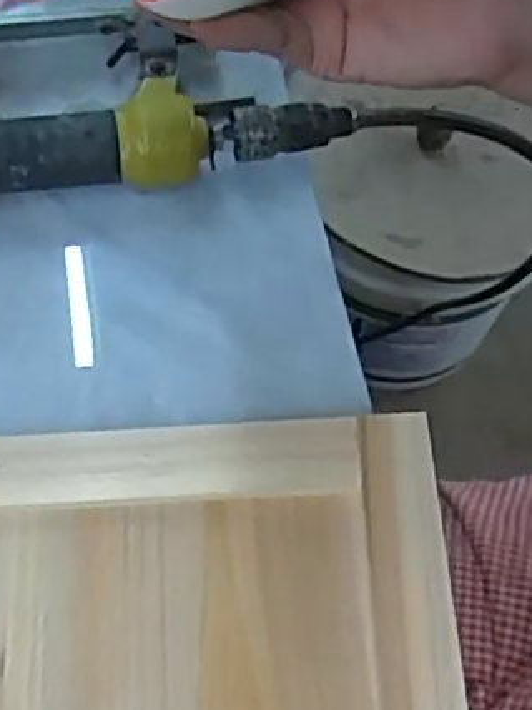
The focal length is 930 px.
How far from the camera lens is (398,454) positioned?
368 millimetres

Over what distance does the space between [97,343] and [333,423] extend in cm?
10.4

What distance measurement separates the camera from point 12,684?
33.0cm

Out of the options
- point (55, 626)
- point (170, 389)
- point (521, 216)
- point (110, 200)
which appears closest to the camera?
point (55, 626)

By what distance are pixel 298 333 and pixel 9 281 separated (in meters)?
0.129

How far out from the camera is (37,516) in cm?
35.0

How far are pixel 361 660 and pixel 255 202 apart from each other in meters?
0.197

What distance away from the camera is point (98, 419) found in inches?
14.91

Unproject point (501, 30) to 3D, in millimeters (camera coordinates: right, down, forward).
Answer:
(79, -109, 312)

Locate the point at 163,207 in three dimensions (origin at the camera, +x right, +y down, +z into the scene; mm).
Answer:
(-48, -69, 430)

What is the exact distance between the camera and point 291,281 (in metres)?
0.409

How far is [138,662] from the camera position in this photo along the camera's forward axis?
33.3 centimetres

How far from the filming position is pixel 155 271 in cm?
41.3

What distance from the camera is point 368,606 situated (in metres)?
0.350

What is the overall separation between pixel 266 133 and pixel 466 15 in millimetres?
131

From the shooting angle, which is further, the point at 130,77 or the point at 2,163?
the point at 130,77

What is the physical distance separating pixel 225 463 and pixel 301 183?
0.143 meters

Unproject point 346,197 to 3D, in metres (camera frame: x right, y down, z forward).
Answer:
(0.075, -0.148, 0.871)

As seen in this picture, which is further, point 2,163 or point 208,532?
point 2,163

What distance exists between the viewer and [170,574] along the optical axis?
1.136 ft

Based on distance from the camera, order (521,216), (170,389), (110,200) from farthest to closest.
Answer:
1. (521,216)
2. (110,200)
3. (170,389)

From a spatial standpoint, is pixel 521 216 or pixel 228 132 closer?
pixel 228 132

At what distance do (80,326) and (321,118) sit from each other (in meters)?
0.146
